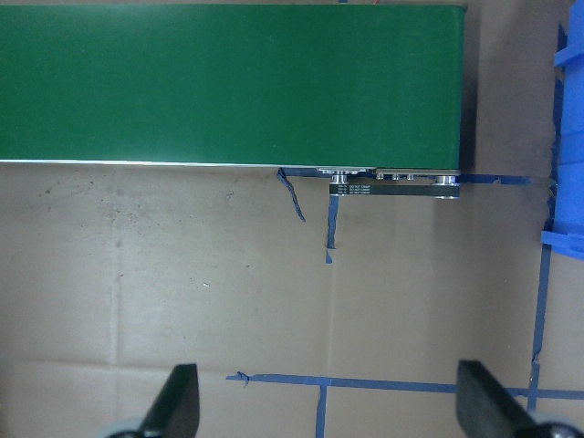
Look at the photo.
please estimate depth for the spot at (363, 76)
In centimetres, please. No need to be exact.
40 centimetres

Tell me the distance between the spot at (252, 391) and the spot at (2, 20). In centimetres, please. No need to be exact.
47 centimetres

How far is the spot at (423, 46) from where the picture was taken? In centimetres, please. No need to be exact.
39 centimetres

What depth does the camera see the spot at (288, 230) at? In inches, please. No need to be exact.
19 inches

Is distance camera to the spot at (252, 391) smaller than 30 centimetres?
nope

